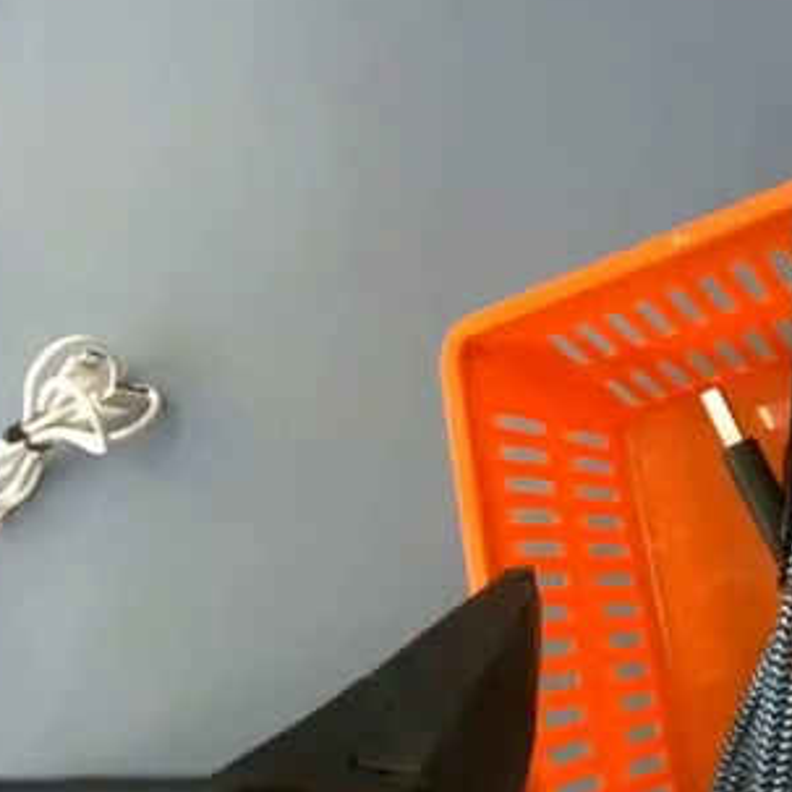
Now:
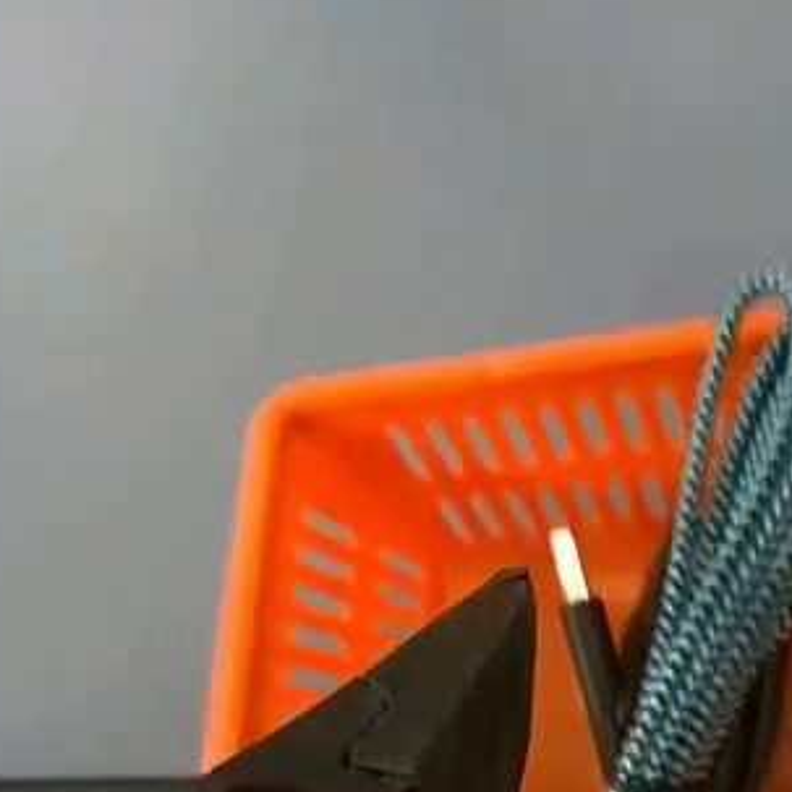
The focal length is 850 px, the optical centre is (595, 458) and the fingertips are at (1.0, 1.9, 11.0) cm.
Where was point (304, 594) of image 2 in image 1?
[514, 483]
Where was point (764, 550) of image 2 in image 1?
out of view
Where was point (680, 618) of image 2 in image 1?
out of view
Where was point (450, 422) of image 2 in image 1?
[597, 318]
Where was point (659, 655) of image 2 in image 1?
out of view
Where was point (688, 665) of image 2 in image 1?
out of view
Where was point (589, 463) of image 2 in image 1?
[722, 322]
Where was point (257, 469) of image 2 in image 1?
[452, 394]
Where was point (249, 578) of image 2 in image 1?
[468, 483]
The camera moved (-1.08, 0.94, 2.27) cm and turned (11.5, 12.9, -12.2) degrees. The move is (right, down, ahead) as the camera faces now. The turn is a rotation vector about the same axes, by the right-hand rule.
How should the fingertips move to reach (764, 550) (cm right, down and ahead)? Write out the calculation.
In image 1: out of view, so can't triangulate
Depth by eye ~ 12.3 cm
Right of the camera = (x - centre x) * depth / focal length = (764 - 595) * 12.3 / 850 = 2.4 cm
Down from the camera = (y - centre y) * depth / focal length = (550 - 458) * 12.3 / 850 = 1.3 cm
From the fingertips = (right, down, depth) - fingertips = (2.4, 1.3, 12.3) - (1.0, 1.9, 11.0) = (1.4, -0.6, 1.3) cm
Would closing now pinch that exact spot? maybe
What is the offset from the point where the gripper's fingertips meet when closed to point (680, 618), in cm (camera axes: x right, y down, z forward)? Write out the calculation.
In image 1: out of view, so can't triangulate
Depth by eye ~ 12.4 cm
Right of the camera = (x - centre x) * depth / focal length = (680 - 595) * 12.4 / 850 = 1.2 cm
Down from the camera = (y - centre y) * depth / focal length = (618 - 458) * 12.4 / 850 = 2.3 cm
From the fingertips = (right, down, depth) - fingertips = (1.2, 2.3, 12.4) - (1.0, 1.9, 11.0) = (0.2, 0.4, 1.4) cm
Would closing now pinch that exact spot? maybe
